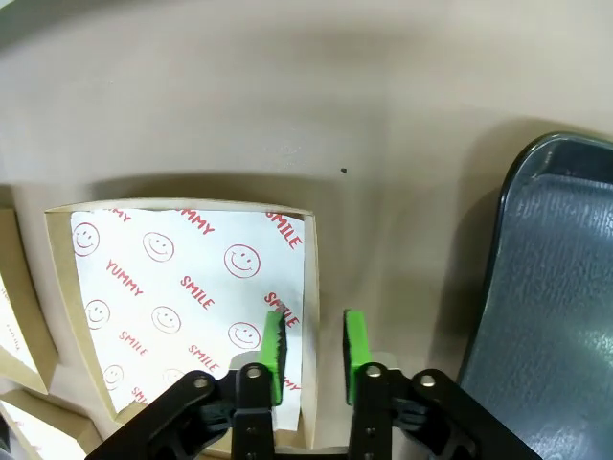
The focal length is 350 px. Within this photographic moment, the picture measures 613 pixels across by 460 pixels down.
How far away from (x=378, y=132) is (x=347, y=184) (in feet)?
0.086

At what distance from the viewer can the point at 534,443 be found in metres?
0.187

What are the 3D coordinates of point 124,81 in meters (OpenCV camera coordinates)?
(-0.089, -0.076, 0.141)

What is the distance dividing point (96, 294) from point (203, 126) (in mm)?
111

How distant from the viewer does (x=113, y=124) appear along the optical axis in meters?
0.148

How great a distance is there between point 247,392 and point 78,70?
17.6cm

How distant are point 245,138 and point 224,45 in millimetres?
44

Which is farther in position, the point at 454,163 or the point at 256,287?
the point at 256,287

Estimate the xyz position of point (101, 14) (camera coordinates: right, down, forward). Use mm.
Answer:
(-106, -115, 129)

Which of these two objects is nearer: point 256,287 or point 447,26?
point 447,26

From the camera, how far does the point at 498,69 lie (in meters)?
0.123

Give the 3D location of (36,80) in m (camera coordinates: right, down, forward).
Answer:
(-0.158, -0.092, 0.142)

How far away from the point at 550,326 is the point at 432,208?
10.0 centimetres

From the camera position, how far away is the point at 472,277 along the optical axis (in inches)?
6.13

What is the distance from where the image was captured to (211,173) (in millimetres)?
152

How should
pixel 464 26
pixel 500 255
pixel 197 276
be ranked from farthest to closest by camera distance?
pixel 197 276, pixel 500 255, pixel 464 26

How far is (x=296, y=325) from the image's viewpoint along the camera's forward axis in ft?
0.557

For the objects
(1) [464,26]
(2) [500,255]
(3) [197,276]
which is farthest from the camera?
(3) [197,276]

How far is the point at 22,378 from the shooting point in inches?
8.18

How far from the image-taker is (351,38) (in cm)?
12.7

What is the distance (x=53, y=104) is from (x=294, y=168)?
0.144 meters

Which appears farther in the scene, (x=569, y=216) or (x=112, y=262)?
(x=112, y=262)

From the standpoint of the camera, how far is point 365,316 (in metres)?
0.168
